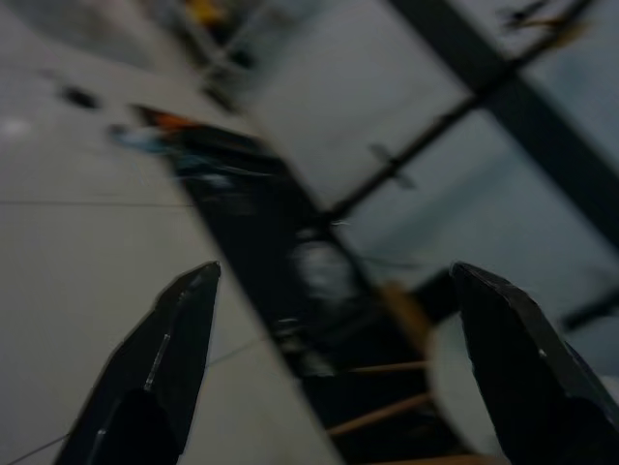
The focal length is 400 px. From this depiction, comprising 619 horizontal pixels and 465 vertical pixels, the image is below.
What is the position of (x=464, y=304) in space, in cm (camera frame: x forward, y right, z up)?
(11.0, 4.4, -2.0)

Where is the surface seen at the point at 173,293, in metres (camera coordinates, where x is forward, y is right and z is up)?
(0.090, -0.031, -0.014)

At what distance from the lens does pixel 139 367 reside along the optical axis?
0.072m

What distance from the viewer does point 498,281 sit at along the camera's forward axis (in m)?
0.107

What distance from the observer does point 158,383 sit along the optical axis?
0.234ft

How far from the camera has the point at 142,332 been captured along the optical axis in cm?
8.0

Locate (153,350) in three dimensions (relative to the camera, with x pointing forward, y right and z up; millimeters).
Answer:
(75, -30, -22)

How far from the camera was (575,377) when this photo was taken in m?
0.068

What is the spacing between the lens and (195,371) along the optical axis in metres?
0.085

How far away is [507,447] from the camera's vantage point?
0.302 feet

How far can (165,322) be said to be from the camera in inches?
3.13

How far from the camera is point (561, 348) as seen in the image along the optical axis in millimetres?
74
